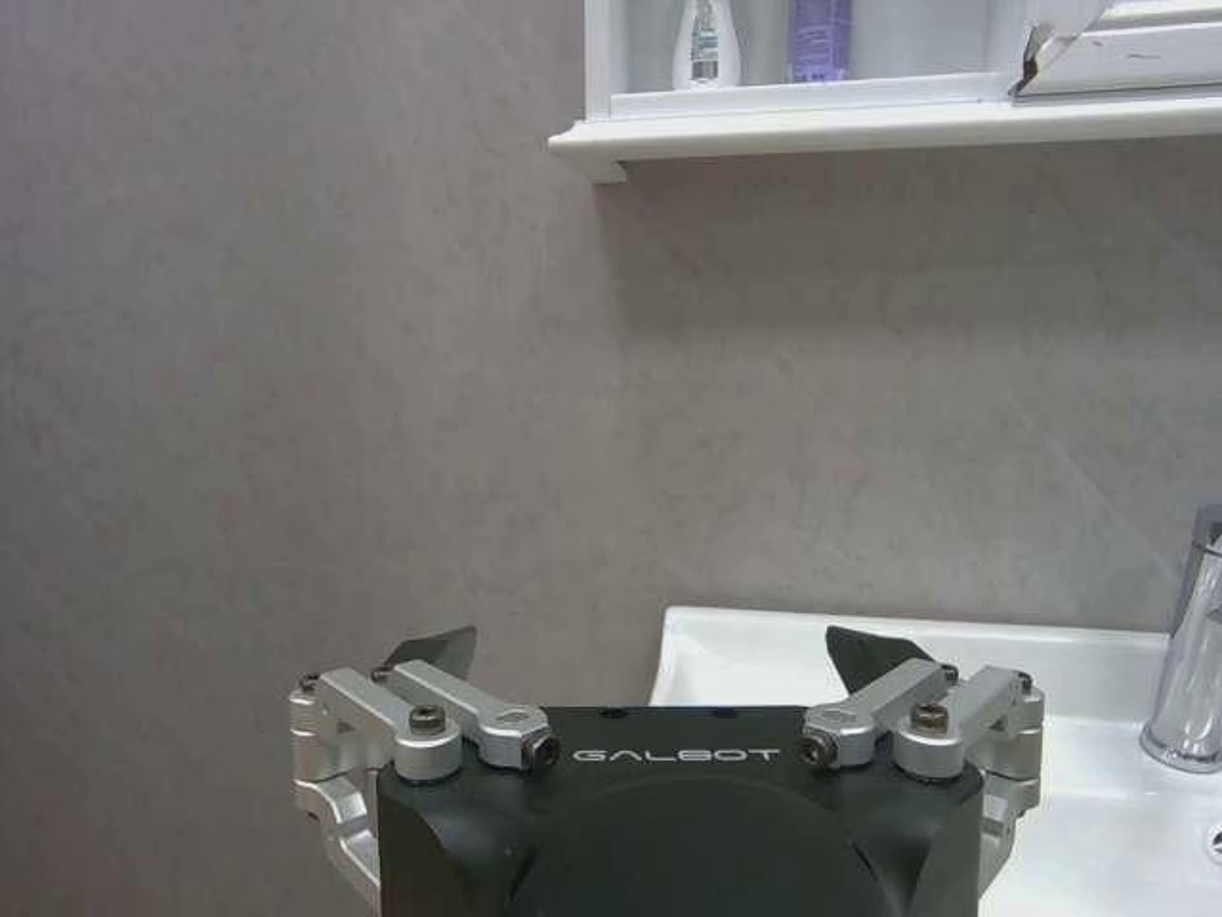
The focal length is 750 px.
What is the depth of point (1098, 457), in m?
0.597
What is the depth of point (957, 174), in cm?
57.7
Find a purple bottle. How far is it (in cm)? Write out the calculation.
Pixel: (821, 42)
Edge pixels: (791, 41), (848, 41)
Span in pixels = 848 − 791 = 57 px
Actual span ≈ 4.0 cm
Distance from the camera = focal length × actual span ÷ span in pixels = 750 × 4.0 ÷ 57 = 52.6 cm
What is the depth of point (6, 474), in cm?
82.8
